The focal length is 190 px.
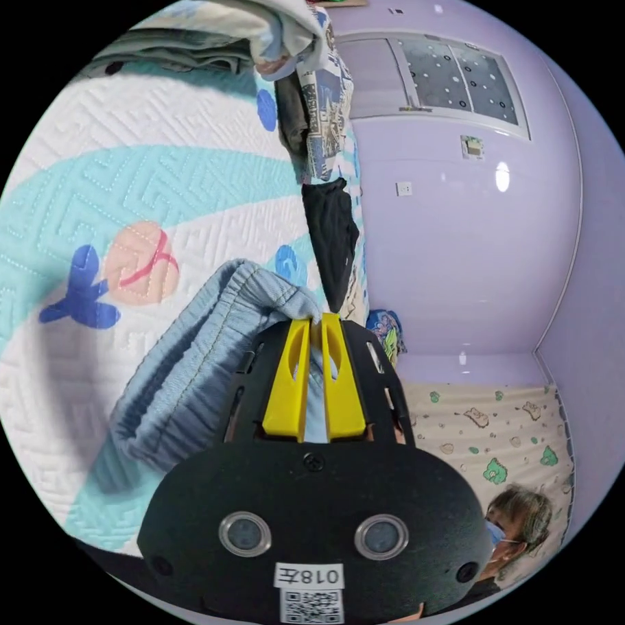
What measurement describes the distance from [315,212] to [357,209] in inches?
41.28

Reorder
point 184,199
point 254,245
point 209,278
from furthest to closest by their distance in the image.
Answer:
1. point 254,245
2. point 209,278
3. point 184,199

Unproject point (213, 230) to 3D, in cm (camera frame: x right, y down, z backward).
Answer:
(-10.1, -8.3, -17.1)

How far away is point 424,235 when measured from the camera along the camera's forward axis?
1461mm

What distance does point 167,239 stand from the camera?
0.122 meters

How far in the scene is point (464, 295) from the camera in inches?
64.62

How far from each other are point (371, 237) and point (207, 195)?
1.698m

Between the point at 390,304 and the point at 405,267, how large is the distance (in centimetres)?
45.4

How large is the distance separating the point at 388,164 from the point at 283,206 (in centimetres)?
148.1

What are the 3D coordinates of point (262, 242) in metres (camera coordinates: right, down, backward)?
(-0.074, -0.102, -0.267)

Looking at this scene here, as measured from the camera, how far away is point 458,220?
4.165 ft

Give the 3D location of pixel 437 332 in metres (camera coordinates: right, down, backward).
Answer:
(1.491, 0.238, -2.010)

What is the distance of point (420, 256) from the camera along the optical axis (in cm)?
157.9

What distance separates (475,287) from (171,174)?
230.5cm

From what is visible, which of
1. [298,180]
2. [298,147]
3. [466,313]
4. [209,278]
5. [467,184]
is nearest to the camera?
[209,278]

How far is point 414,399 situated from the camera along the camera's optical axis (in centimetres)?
172.2

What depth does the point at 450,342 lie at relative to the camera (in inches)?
79.95

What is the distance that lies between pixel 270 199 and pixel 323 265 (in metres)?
0.279

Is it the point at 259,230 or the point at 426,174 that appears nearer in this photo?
the point at 259,230

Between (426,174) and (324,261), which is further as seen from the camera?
(426,174)

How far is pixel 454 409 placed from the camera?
58.05 inches

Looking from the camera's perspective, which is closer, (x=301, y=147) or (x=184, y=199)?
(x=184, y=199)

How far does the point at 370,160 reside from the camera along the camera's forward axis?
48.36 inches
